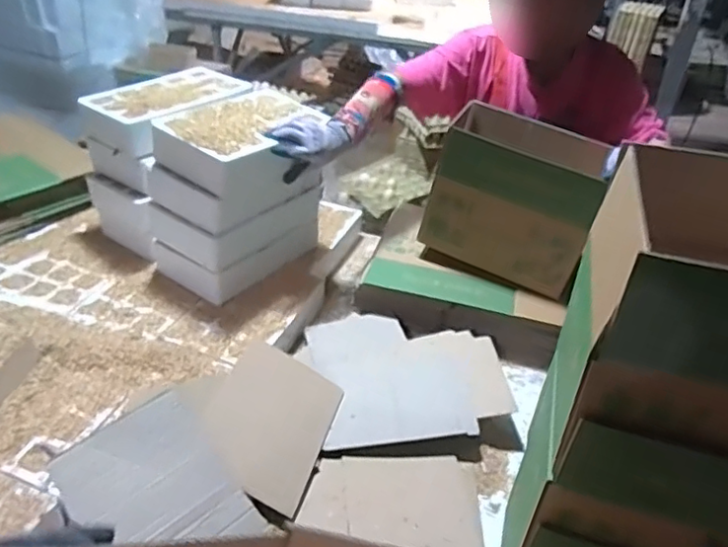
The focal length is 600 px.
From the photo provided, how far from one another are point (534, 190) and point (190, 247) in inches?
25.26

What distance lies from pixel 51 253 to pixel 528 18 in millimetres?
1069

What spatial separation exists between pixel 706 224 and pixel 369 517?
0.570m

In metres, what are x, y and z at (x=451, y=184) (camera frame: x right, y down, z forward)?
(0.168, -0.172, 1.149)

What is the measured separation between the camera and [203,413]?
831 mm

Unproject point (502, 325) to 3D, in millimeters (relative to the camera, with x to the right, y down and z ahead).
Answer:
(271, 101, 1168)

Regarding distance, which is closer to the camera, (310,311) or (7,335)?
(7,335)

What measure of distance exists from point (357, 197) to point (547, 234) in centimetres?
114.2

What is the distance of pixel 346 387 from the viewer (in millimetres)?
1013

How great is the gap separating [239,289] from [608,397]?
782 mm

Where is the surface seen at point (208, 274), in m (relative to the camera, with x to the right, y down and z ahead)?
(-0.277, 0.003, 1.064)

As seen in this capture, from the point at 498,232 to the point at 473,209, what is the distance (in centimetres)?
6.6

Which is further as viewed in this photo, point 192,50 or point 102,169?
point 192,50

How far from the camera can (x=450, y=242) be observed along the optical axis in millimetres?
1192

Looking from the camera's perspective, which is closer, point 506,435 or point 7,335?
point 7,335

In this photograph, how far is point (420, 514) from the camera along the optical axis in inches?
33.36

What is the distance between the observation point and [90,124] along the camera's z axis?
1111 millimetres

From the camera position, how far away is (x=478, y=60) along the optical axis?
1264 millimetres

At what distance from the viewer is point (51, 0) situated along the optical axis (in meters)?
2.386

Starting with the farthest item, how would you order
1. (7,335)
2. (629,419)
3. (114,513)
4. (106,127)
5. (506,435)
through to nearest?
(106,127), (506,435), (7,335), (114,513), (629,419)

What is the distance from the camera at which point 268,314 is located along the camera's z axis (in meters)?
1.080

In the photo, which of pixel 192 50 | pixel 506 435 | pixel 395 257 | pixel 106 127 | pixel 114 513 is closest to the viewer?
pixel 114 513

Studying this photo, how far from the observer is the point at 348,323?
1.155m
